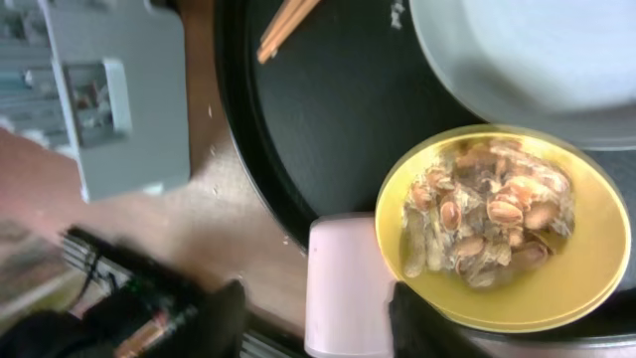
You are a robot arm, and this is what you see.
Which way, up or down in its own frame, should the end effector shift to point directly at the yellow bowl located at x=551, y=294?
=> Move the gripper down.
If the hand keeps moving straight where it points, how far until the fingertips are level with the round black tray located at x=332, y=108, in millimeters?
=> Estimated 168 millimeters.
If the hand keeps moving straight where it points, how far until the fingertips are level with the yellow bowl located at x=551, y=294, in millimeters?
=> Estimated 71 millimeters.
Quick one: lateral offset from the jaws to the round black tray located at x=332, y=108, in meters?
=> Around 0.012 meters right.
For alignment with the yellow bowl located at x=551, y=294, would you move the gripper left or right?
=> Hmm, right.
